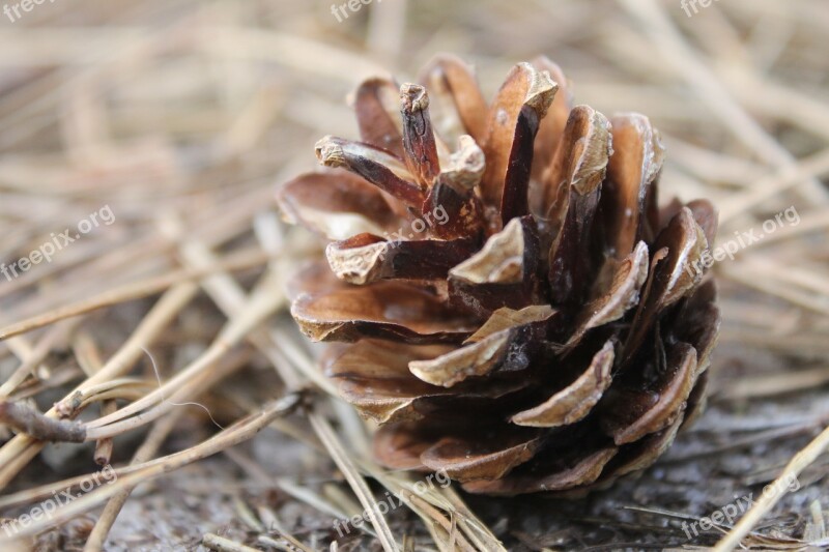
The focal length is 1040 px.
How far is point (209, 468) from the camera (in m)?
0.119
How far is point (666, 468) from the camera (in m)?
0.111
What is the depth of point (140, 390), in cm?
11.3
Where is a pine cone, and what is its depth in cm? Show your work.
Location: (505, 283)
Edge pixels: (355, 93), (654, 460)
Size in the image = sqrt((654 - 355)^2 + (460 - 93)^2) = 473 px
True size: about 4.7 cm
Depth = focal length * true size / size in the image = 1040 * 4.7 / 473 = 10.3 cm
